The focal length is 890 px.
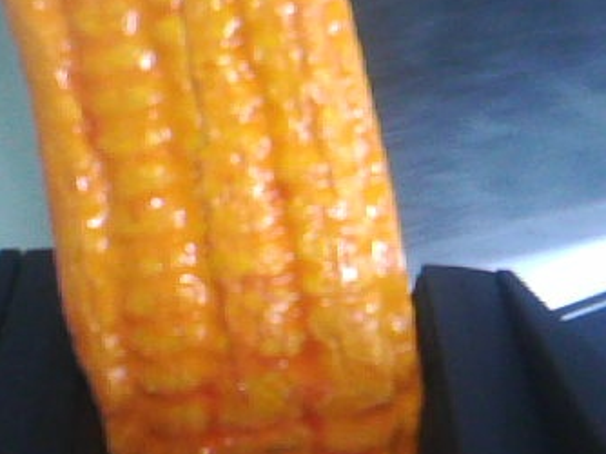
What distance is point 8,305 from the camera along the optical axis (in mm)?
100

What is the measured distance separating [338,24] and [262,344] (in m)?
0.034

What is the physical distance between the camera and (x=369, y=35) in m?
0.177

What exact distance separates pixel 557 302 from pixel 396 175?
5.0cm

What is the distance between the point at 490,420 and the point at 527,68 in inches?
4.50

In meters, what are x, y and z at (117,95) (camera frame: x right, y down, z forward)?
(-0.019, -0.013, 0.087)

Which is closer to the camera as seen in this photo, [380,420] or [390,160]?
[380,420]

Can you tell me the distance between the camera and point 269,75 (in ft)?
0.291

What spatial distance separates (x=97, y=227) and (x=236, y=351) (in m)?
0.018

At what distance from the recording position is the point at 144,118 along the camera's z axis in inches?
3.44

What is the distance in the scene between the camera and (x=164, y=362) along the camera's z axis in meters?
0.089

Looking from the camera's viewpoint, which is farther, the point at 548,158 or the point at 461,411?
the point at 548,158

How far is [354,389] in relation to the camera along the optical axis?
9.2 centimetres

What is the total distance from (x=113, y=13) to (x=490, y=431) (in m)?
0.055

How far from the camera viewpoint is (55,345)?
0.095 m

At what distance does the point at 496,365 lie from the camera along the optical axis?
0.097 meters

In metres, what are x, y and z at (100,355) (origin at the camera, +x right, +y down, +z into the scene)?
(-0.020, 0.013, 0.090)

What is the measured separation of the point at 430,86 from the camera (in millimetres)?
181

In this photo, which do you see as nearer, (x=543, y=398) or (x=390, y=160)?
(x=543, y=398)

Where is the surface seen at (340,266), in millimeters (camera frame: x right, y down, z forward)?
(4, 4, 91)

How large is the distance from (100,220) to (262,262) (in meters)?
0.017
